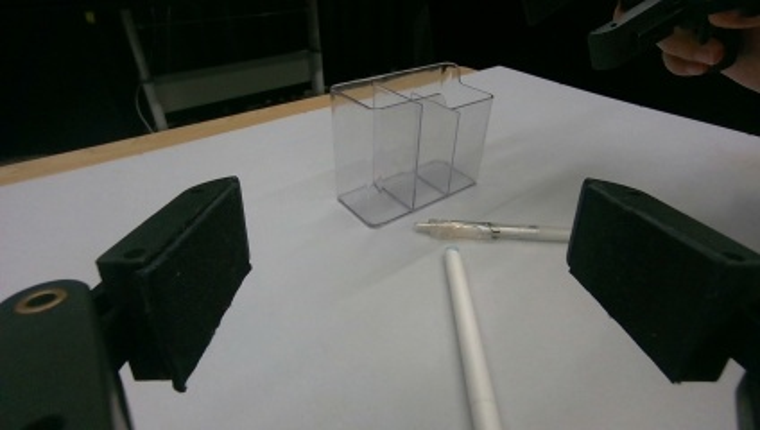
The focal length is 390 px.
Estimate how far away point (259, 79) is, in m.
1.81
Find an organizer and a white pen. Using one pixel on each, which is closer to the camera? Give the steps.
Organizer: pixel (409, 115), depth: about 27.7 cm
White pen: pixel (445, 228), depth: about 30.9 cm
Compare the depths: 27.7 < 30.9
Closer: organizer
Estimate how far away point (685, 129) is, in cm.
48.4
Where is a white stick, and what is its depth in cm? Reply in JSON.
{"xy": [484, 409], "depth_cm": 18.6}
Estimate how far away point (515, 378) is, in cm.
20.9
